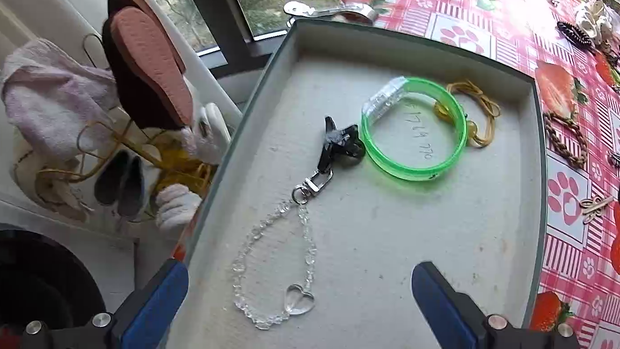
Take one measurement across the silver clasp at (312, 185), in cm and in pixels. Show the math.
Actual size ~ 3.3 cm
Endpoints: (293, 201), (332, 170)
Size in the image = sqrt((332 - 293)**2 + (201 - 170)**2) = 50 px
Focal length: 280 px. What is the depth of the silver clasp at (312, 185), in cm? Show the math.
Depth = focal length * actual size / size in the image = 280 * 3.3 / 50 = 18.5 cm
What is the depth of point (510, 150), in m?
0.171
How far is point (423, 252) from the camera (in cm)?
16.0
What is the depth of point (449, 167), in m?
0.175
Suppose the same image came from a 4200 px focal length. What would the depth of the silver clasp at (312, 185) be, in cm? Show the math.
Depth = focal length * actual size / size in the image = 4200 * 3.3 / 50 = 277.2 cm
